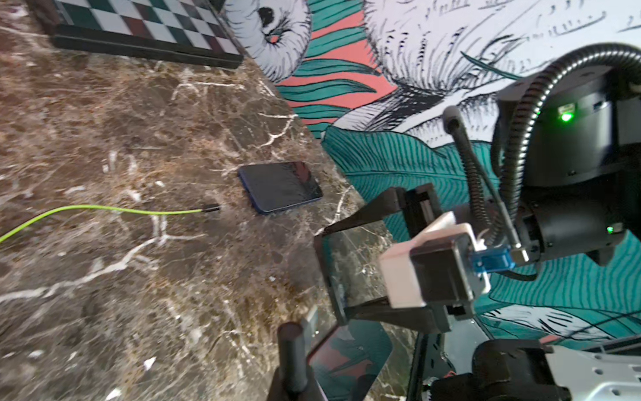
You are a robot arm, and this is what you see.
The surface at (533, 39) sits 48.9 cm from the camera.
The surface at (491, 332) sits 67.7 cm from the camera.
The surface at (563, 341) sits 62.1 cm from the camera.
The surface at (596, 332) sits 59.3 cm from the camera.
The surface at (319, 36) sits 61.5 cm from the camera.
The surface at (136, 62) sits 36.3 cm from the camera.
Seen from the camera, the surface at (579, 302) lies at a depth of 58.9 cm.
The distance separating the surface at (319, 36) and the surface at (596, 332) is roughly 75.9 cm.
